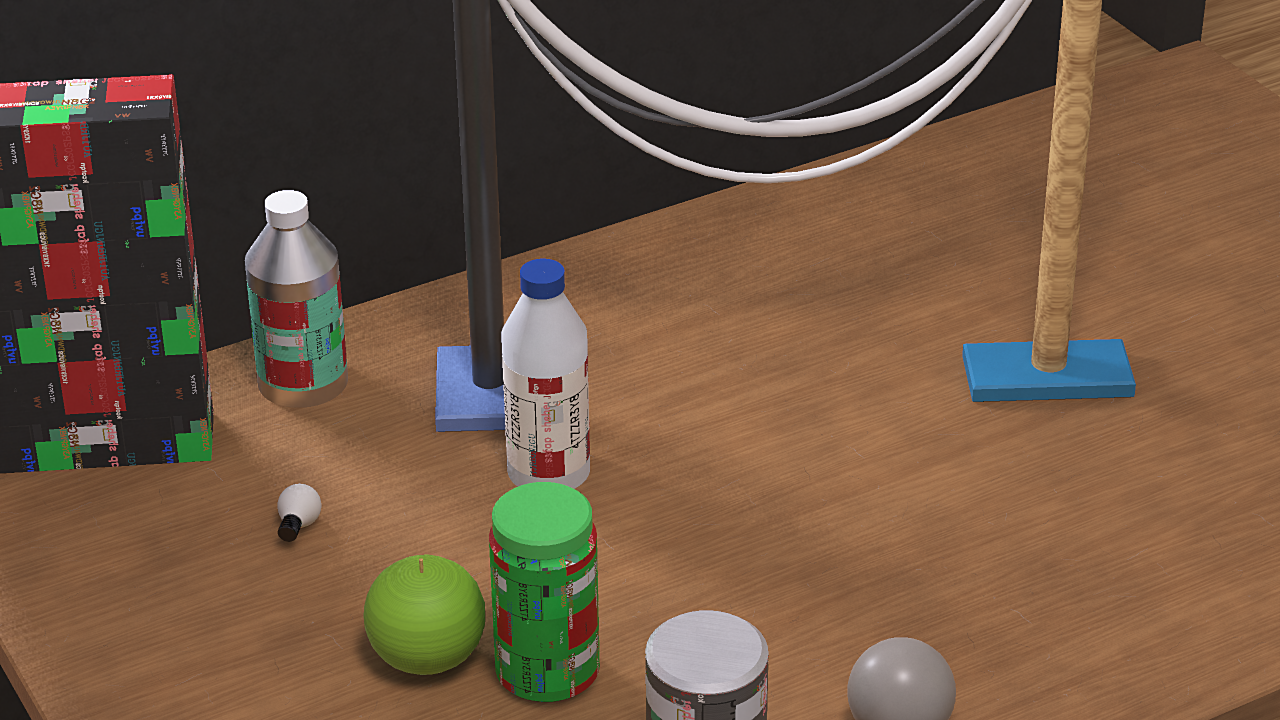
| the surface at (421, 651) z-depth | 185 cm |
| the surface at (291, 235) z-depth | 206 cm |
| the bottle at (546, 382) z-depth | 198 cm |
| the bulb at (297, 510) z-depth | 199 cm |
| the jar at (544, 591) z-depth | 180 cm |
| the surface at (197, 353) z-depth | 202 cm |
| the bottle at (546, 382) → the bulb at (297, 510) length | 19 cm |
